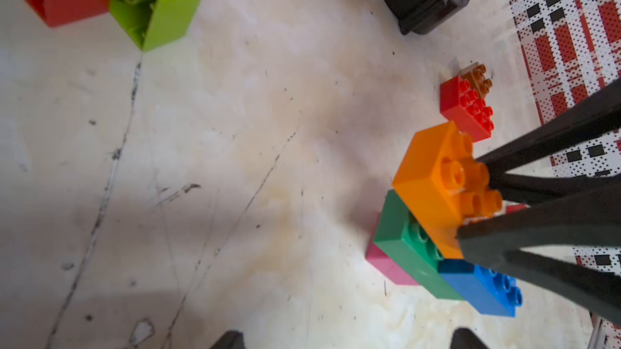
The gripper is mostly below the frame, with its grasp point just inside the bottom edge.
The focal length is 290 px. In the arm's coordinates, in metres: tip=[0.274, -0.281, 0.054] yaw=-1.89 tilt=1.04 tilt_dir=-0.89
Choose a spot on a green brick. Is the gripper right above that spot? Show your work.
Green brick: at (403, 234)
Spot straight below the gripper: (277, 332)
Error right in the image ≈ 0.042 m
Error up in the image ≈ 0.039 m
Image right, in the arm's axes = (cos(yaw), sin(yaw)) = (cos(-1.89), sin(-1.89)) = (-0.314, -0.949)
Image up, in the arm's axes = (-sin(yaw), cos(yaw)) = (0.949, -0.314)
Move = error right × image right + error up × image up = 0.042 × (-0.314, -0.949) + 0.039 × (0.949, -0.314) = (0.024, -0.052) m
Goal = tip + move = (0.274, -0.281) + (0.024, -0.052) = (0.298, -0.333) m
Length of the move = √(0.024² + (-0.052)²) = 0.057 m
Lined up (within 0.02 m)? 0.057 ≥ 0.02, so no
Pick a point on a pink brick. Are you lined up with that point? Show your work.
Pink brick: at (387, 269)
Spot straight below the gripper: (277, 332)
Error right in the image ≈ 0.065 m
Error up in the image ≈ 0.026 m
Image right, in the arm's axes = (cos(yaw), sin(yaw)) = (cos(-1.89), sin(-1.89)) = (-0.314, -0.949)
Image up, in the arm's axes = (-sin(yaw), cos(yaw)) = (0.949, -0.314)
Move = error right × image right + error up × image up = 0.065 × (-0.314, -0.949) + 0.026 × (0.949, -0.314) = (0.004, -0.070) m
Goal = tip + move = (0.274, -0.281) + (0.004, -0.070) = (0.278, -0.351) m
Length of the move = √(0.004² + (-0.070)²) = 0.070 m
Lined up (within 0.02 m)? 0.070 ≥ 0.02, so no
